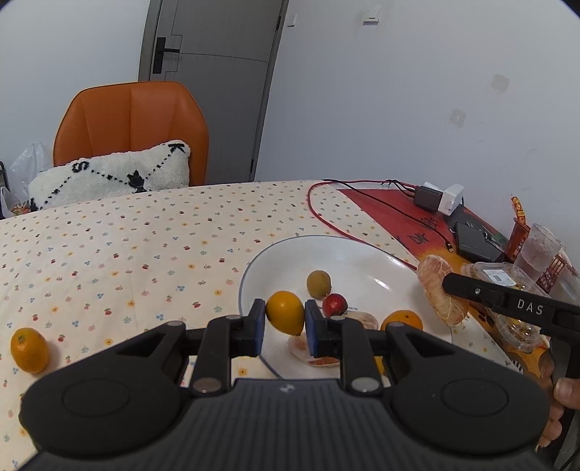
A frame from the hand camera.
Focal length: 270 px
Input: I want to know how far the dotted tablecloth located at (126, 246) is from the small yellow-orange citrus located at (284, 313). Spell it out.
Output: twenty-four centimetres
Input: Work out whether the olive-brown kiwi or the white plate is the more distant one.
Output: the white plate
Input: How far is the white plate located at (366, 255) located from the small red fruit located at (335, 304)? Spell it out.
Output: nine centimetres
Input: I'm trying to figure out if the dotted tablecloth or the small yellow-orange citrus is closer to the camera. Which?
Output: the small yellow-orange citrus
Input: If I'm looking through this camera, how far away is the small red fruit? Spell it out.
Output: twenty-four centimetres
